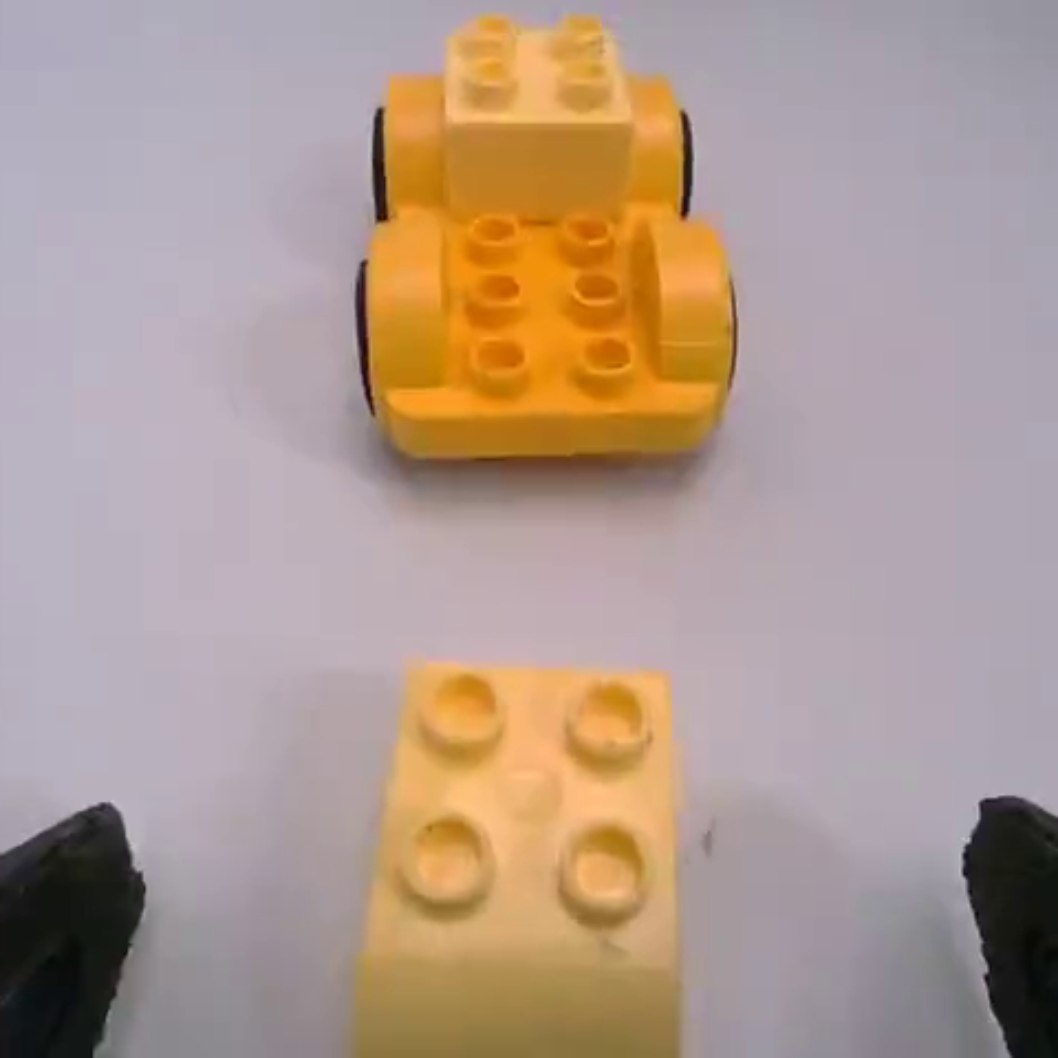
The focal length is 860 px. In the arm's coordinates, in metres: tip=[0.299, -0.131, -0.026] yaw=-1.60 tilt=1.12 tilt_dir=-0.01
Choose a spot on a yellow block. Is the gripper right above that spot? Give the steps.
Yellow block: at (525, 858)
Where the gripper would land: (554, 849)
Error right in the image: about -0.003 m
Error up in the image: about -0.004 m
Image right, in the arm's axes = (cos(yaw), sin(yaw)) = (cos(-1.60), sin(-1.60)) = (-0.029, -1.000)
Image up, in the arm's axes = (-sin(yaw), cos(yaw)) = (1.000, -0.029)
Move = error right * image right + error up * image up = -0.003 * (-0.029, -1.000) + (-0.004) * (1.000, -0.029) = (-0.004, 0.003) m
New position = tip + move = (0.299, -0.131) + (-0.004, 0.003) = (0.295, -0.128) m
Length of the move = sqrt((-0.004)^2 + 0.003^2) = 0.005 m
Lined up (within 0.02 m)? 0.005 < 0.02, so yes
